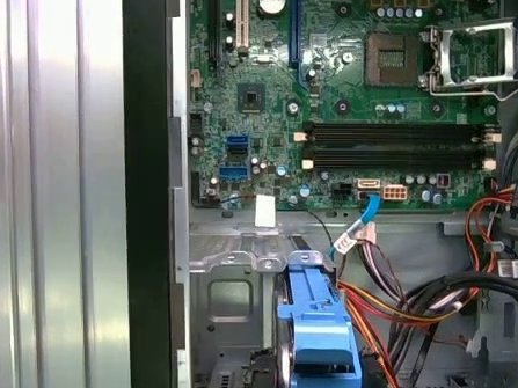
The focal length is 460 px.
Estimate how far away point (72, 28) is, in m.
0.362
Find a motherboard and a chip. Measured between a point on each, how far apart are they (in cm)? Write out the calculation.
Motherboard: pixel (315, 115), depth ≈ 35.6 cm
Chip: pixel (392, 66), depth ≈ 35.6 cm
Offset in the image plane ≈ 7.1 cm
Depth offset = 35.6 - 35.6 = 0.0 cm
Straight-line distance = √(offset in the image plane² + depth offset²) = √(7.1² + 0.0²) = 7.1 cm
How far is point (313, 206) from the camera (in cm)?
36.1
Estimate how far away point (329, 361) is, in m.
0.132
